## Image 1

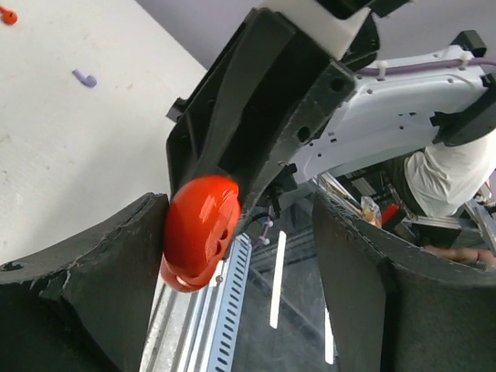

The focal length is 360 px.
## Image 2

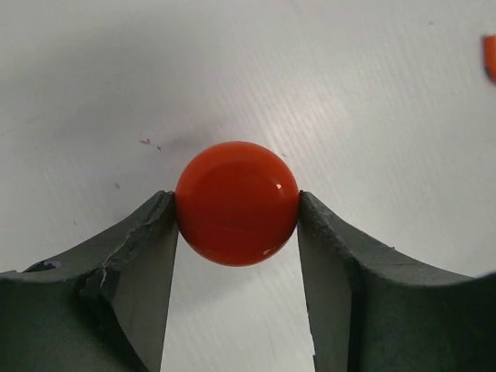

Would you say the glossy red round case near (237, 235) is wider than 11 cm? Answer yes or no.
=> no
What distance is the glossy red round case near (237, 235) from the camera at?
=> approx. 13.2 cm
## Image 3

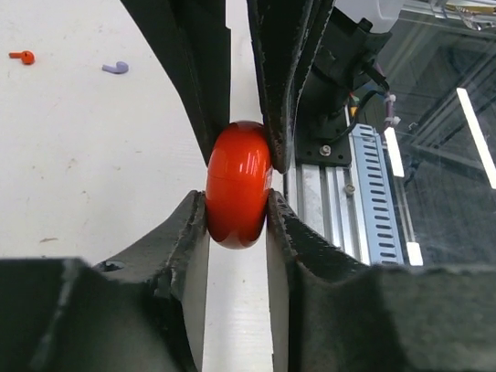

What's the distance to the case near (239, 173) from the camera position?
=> approx. 11.8 cm
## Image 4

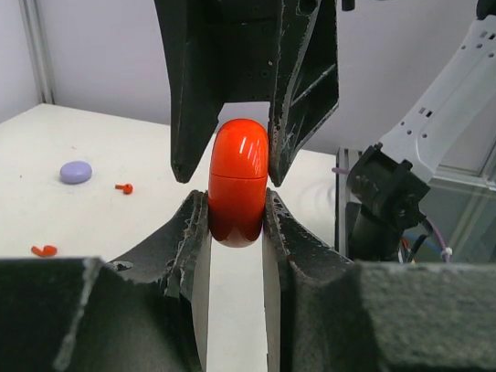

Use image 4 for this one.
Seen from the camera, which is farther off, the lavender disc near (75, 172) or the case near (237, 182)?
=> the lavender disc
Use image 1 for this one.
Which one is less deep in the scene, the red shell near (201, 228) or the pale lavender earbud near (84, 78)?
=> the red shell
